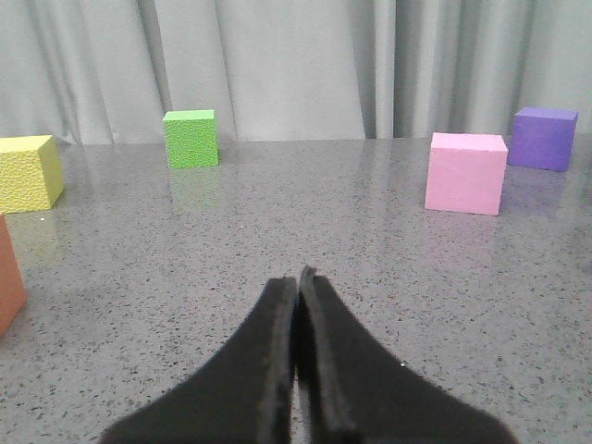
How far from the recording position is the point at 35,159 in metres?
0.426

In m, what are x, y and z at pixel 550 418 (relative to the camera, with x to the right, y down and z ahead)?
(0.111, 0.095, 0.200)

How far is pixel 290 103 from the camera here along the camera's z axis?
2.238 feet

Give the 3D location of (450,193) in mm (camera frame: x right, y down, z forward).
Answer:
(139, -7, 412)

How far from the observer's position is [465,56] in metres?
0.691

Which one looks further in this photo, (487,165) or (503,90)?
(503,90)

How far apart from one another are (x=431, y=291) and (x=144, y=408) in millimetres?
259

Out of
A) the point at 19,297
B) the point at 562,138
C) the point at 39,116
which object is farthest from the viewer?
the point at 39,116

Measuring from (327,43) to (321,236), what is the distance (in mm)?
373

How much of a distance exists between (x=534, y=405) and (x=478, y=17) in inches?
23.60

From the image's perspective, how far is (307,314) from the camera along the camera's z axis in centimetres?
10.1

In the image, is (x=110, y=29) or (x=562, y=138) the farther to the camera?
(x=110, y=29)

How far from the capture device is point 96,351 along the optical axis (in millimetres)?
248

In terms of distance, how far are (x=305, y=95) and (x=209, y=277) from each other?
423 millimetres

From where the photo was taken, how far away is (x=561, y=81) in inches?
26.90

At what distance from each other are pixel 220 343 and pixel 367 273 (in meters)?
0.118

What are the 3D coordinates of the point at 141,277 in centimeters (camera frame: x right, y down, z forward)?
(-10.9, 5.3, 32.1)

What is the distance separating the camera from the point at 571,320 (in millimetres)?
265

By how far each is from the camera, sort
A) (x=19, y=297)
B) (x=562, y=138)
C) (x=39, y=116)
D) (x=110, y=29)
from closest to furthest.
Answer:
(x=19, y=297) < (x=562, y=138) < (x=110, y=29) < (x=39, y=116)

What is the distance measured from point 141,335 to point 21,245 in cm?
18.1

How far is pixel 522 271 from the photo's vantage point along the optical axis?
1.040 ft

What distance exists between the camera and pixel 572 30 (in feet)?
2.146

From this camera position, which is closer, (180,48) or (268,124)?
(180,48)
